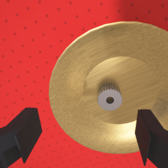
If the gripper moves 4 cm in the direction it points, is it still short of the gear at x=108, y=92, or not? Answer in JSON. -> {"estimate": true}
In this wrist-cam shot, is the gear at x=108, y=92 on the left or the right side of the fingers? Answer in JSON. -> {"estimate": "right"}
